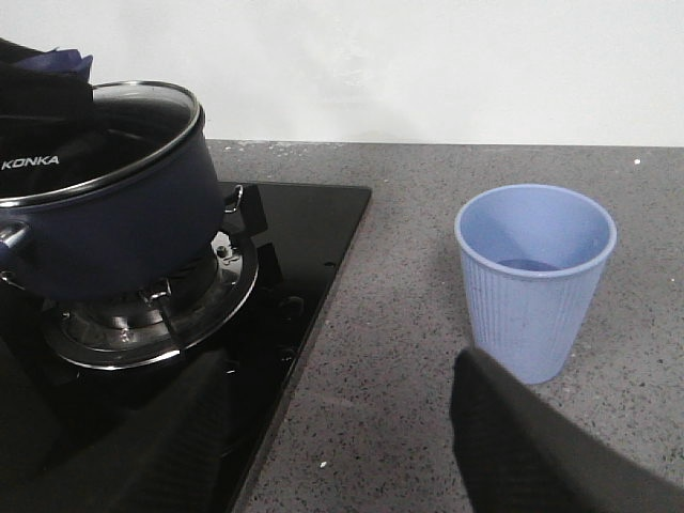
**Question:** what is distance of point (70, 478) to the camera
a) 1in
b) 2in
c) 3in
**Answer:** c

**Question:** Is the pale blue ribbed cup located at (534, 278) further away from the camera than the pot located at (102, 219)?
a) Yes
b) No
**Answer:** b

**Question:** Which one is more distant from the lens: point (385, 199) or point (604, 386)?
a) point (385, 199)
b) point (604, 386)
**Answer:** a

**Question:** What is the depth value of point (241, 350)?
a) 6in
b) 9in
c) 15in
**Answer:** c

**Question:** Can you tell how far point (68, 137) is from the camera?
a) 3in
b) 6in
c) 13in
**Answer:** c

